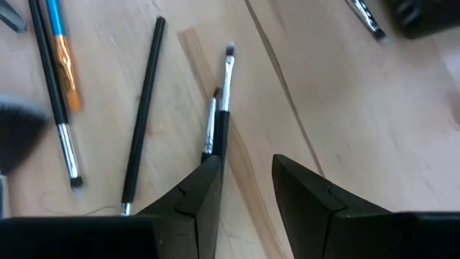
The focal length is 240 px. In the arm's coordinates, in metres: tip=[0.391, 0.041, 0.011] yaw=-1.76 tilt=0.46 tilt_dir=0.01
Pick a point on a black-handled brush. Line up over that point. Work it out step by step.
Black-handled brush: pixel (144, 108)
Going straight down, the gripper lands at: (251, 166)
Error right in the image ≈ -0.059 m
Error up in the image ≈ 0.031 m
Image right, in the arm's axes = (cos(yaw), sin(yaw)) = (cos(-1.76), sin(-1.76)) = (-0.188, -0.982)
Image up, in the arm's axes = (-sin(yaw), cos(yaw)) = (0.982, -0.188)
Move = error right × image right + error up × image up = -0.059 × (-0.188, -0.982) + 0.031 × (0.982, -0.188) = (0.042, 0.052) m
Goal = tip + move = (0.391, 0.041) + (0.042, 0.052) = (0.433, 0.093) m
Distance to move = √(0.042² + 0.052²) = 0.067 m
Already lined up (within 0.02 m)? 0.067 ≥ 0.02, so no
